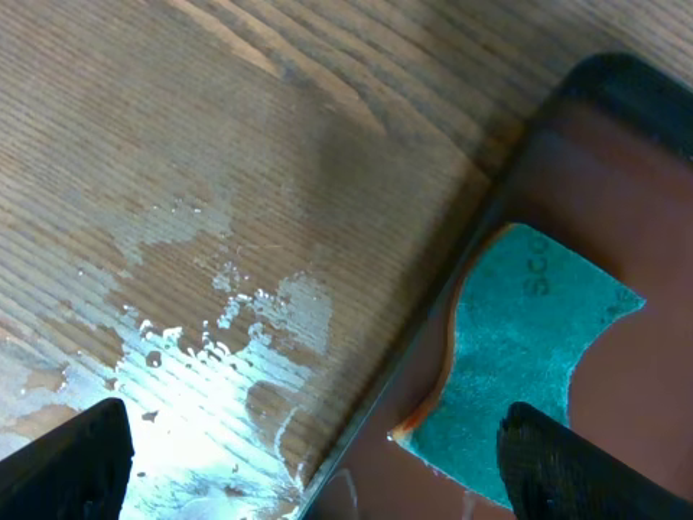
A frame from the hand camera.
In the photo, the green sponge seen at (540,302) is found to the right of the gripper.
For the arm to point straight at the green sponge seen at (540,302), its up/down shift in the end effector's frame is 35 mm down.
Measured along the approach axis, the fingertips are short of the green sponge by 106 mm.
